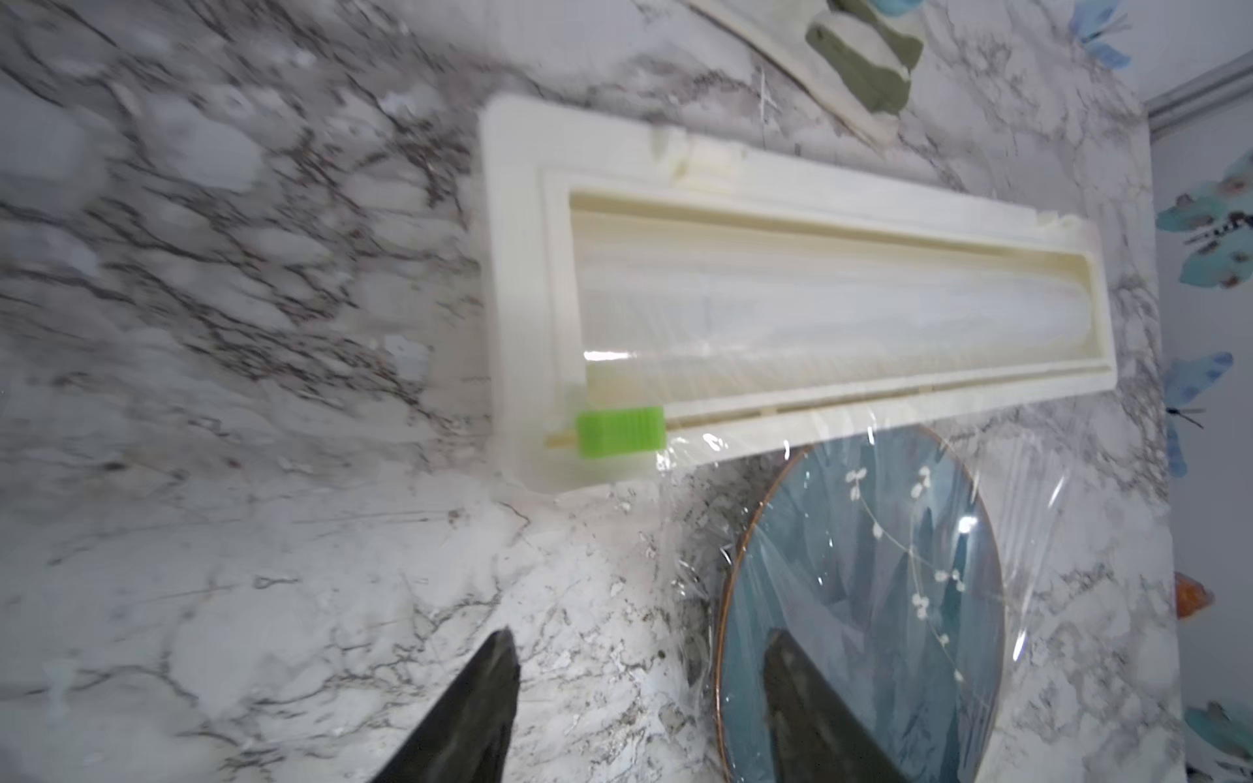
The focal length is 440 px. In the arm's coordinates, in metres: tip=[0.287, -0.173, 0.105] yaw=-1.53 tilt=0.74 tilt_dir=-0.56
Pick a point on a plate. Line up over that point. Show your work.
Plate: pixel (868, 564)
Going straight down, the gripper lands at: (527, 559)
Error right in the picture: about 0.184 m
Error up in the picture: about -0.017 m
Picture right, in the arm's axes = (cos(yaw), sin(yaw)) = (cos(-1.53), sin(-1.53)) = (0.041, -0.999)
Picture up, in the arm's axes = (-sin(yaw), cos(yaw)) = (0.999, 0.041)
Move = error right * picture right + error up * picture up = 0.184 * (0.041, -0.999) + (-0.017) * (0.999, 0.041) = (-0.009, -0.185) m
Target = tip + move = (0.287, -0.173) + (-0.009, -0.185) = (0.278, -0.358) m
Distance to move = sqrt((-0.009)^2 + (-0.185)^2) = 0.185 m
Already lined up (within 0.02 m)? 0.185 >= 0.02, so no
